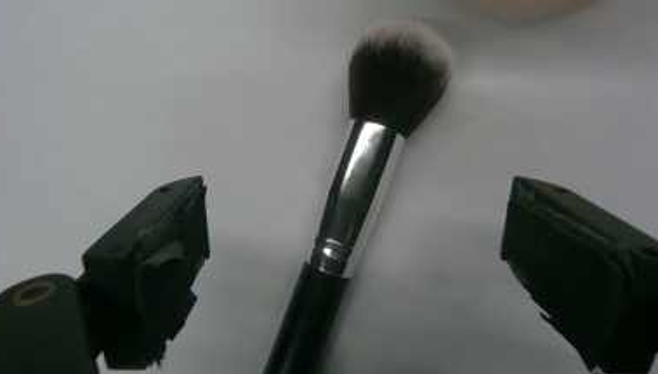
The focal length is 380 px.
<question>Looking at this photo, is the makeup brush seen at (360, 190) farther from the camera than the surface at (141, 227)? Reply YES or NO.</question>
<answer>YES</answer>
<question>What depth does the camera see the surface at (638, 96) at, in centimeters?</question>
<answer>12.5 cm</answer>
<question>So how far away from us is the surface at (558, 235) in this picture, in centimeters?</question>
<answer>7.5 cm</answer>
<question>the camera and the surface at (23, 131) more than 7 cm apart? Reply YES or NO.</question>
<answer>YES</answer>
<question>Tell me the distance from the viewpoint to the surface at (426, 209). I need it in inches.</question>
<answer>5.3 in</answer>
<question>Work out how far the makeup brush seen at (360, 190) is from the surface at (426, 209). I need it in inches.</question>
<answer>1.1 in</answer>
